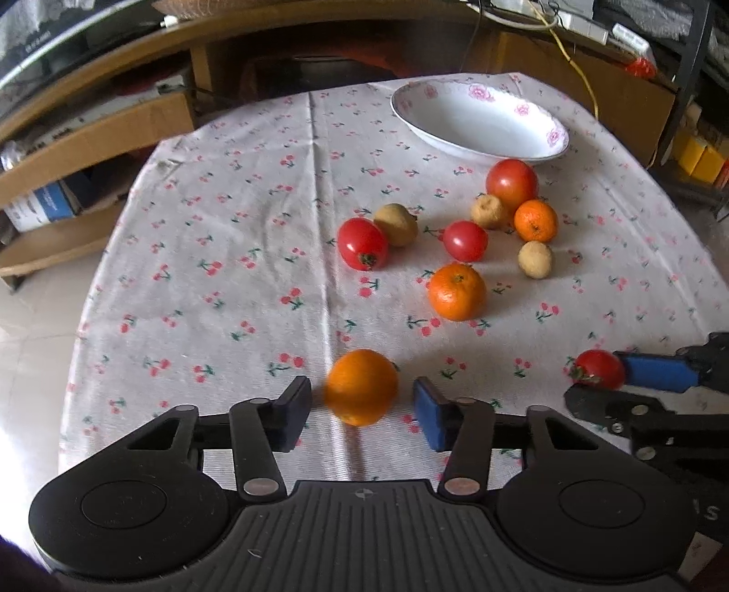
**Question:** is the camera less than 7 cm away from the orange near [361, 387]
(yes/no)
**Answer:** No

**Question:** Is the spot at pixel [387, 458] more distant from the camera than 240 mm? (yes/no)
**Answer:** No

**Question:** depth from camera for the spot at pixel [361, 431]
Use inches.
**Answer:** 6.2 in

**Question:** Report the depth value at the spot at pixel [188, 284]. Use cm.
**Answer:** 20.5 cm

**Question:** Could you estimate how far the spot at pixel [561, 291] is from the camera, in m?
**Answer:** 0.202 m

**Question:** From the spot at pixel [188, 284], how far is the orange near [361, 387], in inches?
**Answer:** 5.5 in

